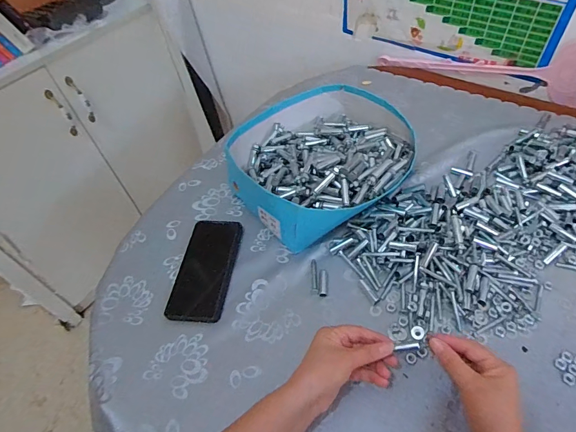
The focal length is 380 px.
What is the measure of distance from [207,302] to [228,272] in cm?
5.4

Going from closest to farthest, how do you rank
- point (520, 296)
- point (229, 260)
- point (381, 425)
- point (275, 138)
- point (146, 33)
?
point (381, 425), point (520, 296), point (229, 260), point (275, 138), point (146, 33)

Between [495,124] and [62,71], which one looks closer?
[495,124]

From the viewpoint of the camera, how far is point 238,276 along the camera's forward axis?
22.39 inches

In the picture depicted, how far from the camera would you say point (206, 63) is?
128.9 cm

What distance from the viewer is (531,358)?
44.0 centimetres

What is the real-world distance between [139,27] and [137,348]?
0.994 metres

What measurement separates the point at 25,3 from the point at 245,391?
1172 mm

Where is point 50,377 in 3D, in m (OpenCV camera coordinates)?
(-0.738, 0.507, 1.264)

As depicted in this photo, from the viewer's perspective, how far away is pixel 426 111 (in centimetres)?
76.7

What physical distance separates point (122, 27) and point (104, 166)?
0.411 m

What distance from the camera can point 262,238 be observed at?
2.000 feet

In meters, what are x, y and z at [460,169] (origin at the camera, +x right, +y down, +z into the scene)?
(0.307, -0.083, 0.648)

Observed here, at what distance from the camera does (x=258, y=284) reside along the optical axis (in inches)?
21.84

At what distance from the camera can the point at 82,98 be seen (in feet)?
3.638

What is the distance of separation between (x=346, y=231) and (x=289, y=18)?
724mm

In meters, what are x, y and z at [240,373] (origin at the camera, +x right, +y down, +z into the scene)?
(-0.057, 0.196, 0.479)

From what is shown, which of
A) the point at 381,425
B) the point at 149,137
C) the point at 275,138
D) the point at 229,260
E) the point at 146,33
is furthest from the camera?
the point at 149,137

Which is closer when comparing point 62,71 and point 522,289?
point 522,289

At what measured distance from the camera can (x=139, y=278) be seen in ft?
1.934

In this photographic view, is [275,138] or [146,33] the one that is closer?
[275,138]

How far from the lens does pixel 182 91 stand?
1322 mm

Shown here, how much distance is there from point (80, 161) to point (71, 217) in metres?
0.174
